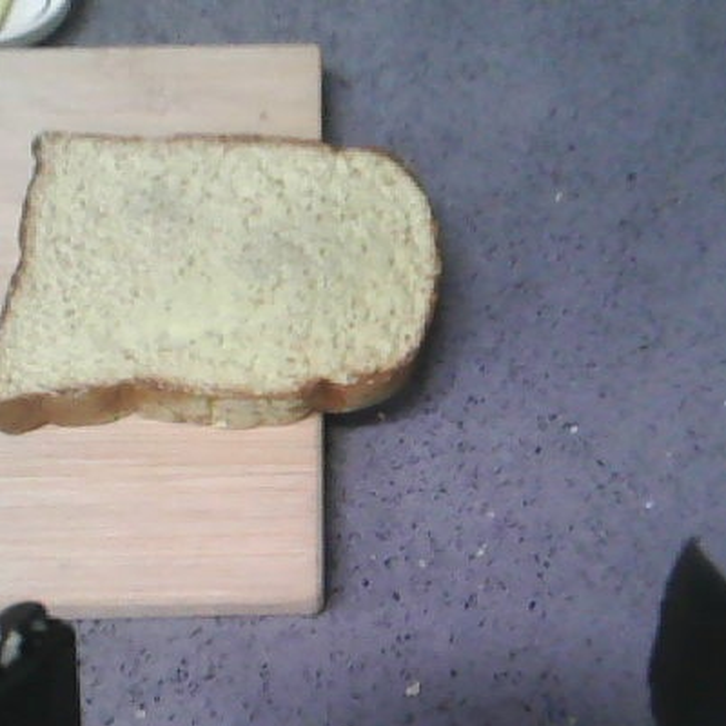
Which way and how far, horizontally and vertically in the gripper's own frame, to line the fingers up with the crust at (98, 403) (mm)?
80 mm to the left and 24 mm down
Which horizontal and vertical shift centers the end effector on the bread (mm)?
48 mm to the left and 9 mm up
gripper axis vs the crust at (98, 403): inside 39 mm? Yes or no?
no
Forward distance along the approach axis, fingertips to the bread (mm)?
193 mm
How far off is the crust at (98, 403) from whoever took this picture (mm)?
280 mm
